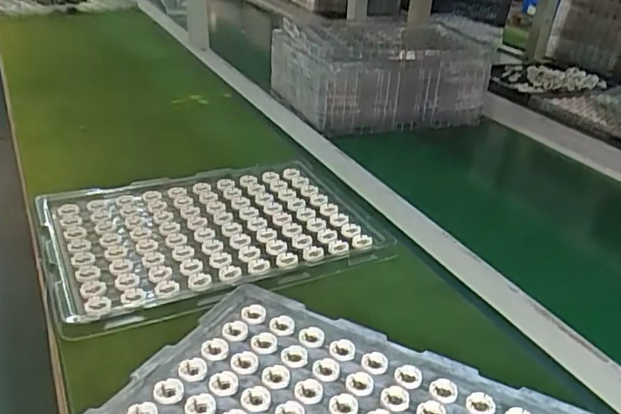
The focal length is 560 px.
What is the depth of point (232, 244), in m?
0.637
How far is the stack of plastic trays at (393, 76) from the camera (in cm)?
108.1
